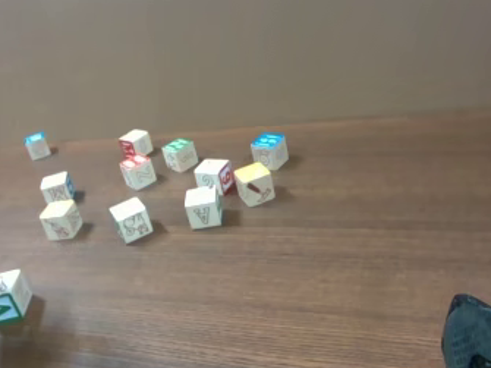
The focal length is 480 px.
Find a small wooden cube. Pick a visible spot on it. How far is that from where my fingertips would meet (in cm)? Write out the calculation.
Where the fingertips would meet: pixel (214, 316), depth ~ 9.5 cm
Small wooden cube: pixel (6, 289), depth ~ 38.7 cm
Ahead = object depth - fingertip depth = 38.7 - 9.5 = 29.2 cm
Right of the fingertips ~ -17.0 cm
Down from the fingertips ~ 8.6 cm
Distance = sqrt(ahead**2 + right**2 + down**2) = sqrt(29.2**2 + (-17.0)**2 + 8.6**2) = 34.9 cm
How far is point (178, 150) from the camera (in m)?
0.569
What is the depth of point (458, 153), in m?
0.474
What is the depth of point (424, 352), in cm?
28.5
